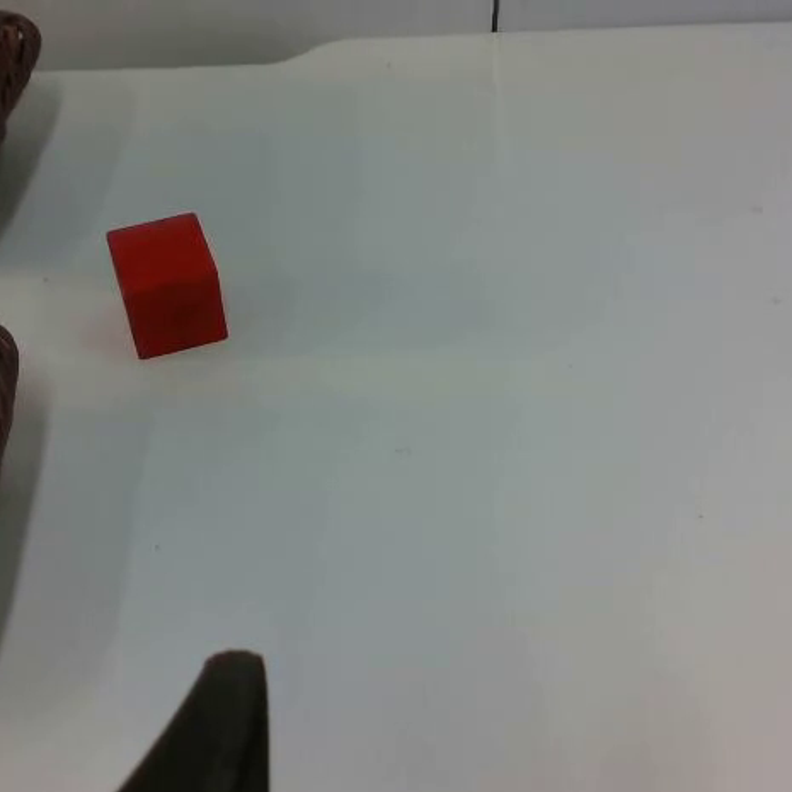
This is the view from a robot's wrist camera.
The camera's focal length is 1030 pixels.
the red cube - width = 49 mm.
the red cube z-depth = 514 mm.
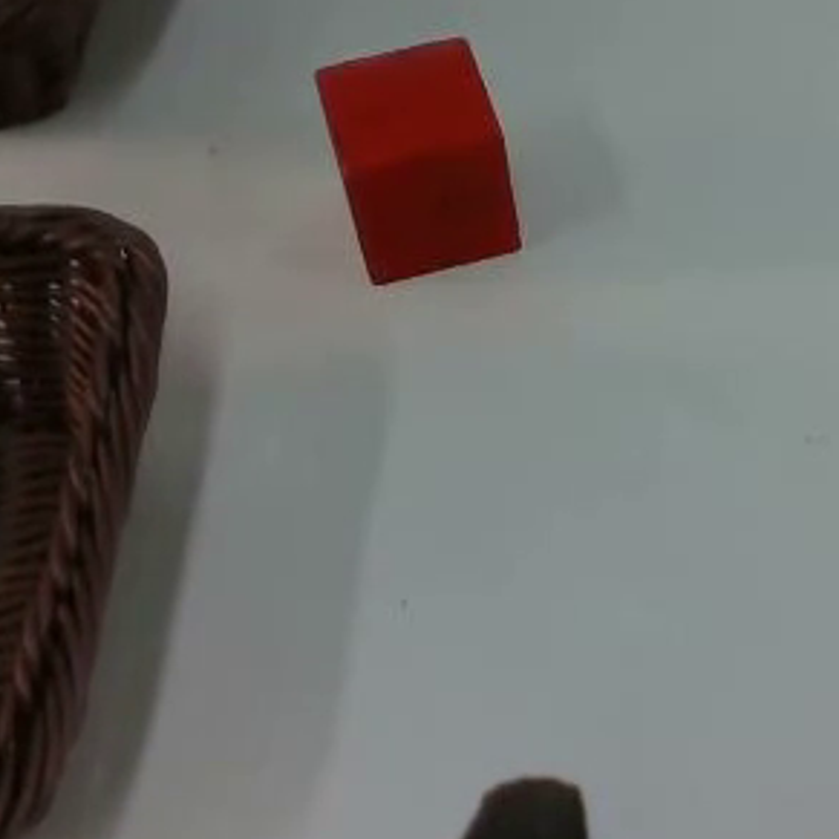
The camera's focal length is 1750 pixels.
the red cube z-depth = 514 mm.
